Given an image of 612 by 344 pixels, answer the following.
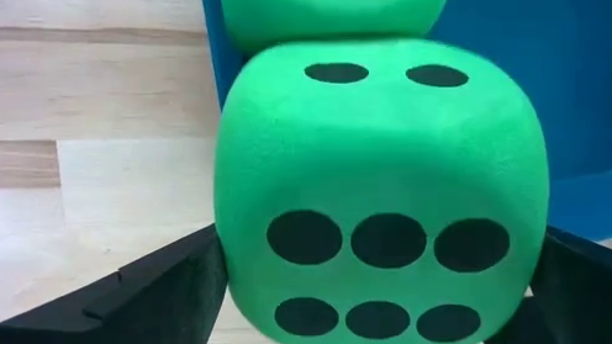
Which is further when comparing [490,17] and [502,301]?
[490,17]

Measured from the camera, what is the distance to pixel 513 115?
0.09 metres

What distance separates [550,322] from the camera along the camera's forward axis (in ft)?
0.29

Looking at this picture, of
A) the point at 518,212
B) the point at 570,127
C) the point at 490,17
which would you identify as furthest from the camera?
the point at 570,127

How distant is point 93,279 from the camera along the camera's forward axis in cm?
20.9

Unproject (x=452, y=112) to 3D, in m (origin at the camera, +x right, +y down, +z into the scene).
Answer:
(0.032, -0.013, 0.083)

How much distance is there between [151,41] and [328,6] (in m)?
0.11

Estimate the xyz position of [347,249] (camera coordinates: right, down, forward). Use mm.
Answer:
(10, 18, 92)

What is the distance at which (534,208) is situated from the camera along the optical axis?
86 millimetres

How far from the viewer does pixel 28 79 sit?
0.19 meters

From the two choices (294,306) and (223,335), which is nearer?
(294,306)

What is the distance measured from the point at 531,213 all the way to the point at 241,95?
0.238 feet

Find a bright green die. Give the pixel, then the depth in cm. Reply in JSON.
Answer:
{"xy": [383, 199], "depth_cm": 8.6}

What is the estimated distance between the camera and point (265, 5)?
126 mm

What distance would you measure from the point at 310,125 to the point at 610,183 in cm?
22.9

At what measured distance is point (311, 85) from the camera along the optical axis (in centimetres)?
9.4

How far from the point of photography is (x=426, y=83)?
0.299 ft
